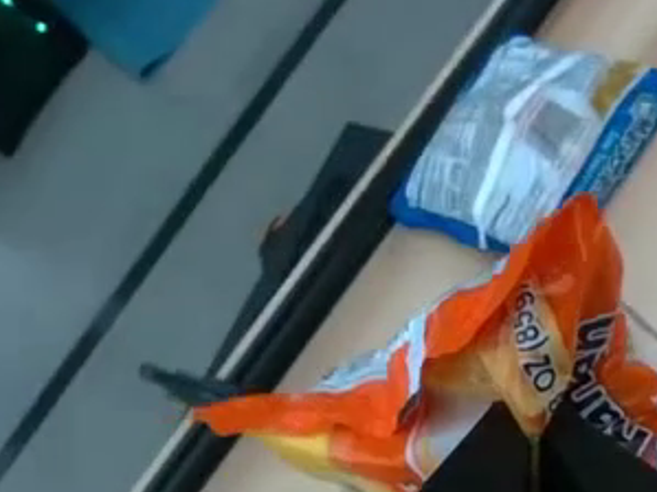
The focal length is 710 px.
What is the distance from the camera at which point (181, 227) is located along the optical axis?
7.145ft

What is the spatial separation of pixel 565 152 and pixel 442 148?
0.09 m

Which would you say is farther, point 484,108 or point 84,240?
point 84,240

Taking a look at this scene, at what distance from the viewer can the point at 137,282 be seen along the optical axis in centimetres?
220.4

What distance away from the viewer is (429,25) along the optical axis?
75.10 inches

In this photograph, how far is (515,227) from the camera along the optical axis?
386 millimetres

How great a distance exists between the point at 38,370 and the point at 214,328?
25.62 inches

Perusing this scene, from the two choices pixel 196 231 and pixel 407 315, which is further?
pixel 196 231

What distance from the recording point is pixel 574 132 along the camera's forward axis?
388 millimetres

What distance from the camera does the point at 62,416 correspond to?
82.52 inches

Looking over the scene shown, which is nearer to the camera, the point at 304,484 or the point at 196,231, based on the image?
the point at 304,484

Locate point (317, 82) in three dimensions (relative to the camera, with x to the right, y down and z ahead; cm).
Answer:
(-1.9, -44.8, 205.4)

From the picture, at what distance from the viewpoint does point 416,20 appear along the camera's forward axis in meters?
1.94

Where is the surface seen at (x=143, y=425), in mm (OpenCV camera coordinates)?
(-465, 465, 1912)

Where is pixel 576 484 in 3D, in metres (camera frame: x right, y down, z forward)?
(0.027, 0.026, 0.072)

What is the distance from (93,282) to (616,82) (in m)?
2.09

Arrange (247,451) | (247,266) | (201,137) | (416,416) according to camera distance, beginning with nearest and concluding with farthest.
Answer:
(416,416), (247,451), (247,266), (201,137)

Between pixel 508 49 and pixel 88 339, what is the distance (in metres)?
1.94

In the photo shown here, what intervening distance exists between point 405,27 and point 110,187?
42.85 inches

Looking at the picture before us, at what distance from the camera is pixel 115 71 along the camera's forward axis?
2.74m

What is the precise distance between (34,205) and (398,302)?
2423mm

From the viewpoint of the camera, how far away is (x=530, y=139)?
401 millimetres

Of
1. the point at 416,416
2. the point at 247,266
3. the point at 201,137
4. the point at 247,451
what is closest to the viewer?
the point at 416,416
